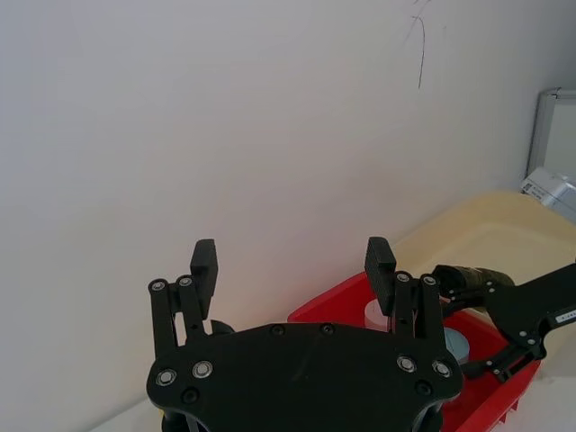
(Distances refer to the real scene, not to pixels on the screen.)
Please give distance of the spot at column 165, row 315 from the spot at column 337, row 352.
7.3cm
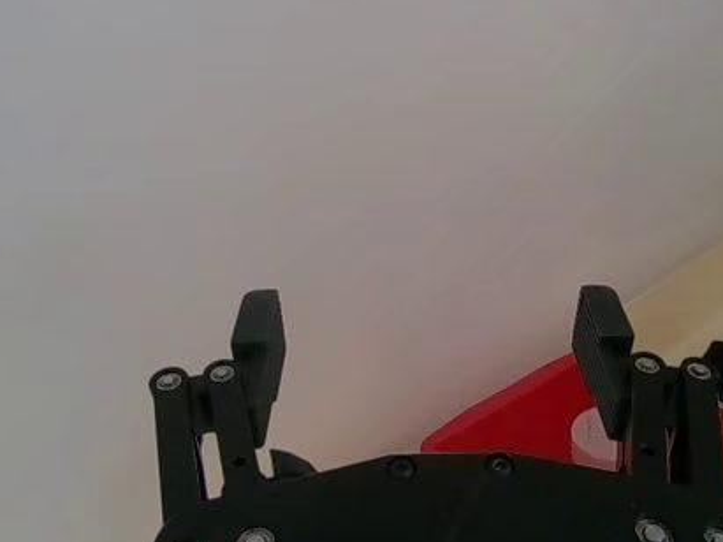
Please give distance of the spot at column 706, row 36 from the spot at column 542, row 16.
20.0cm
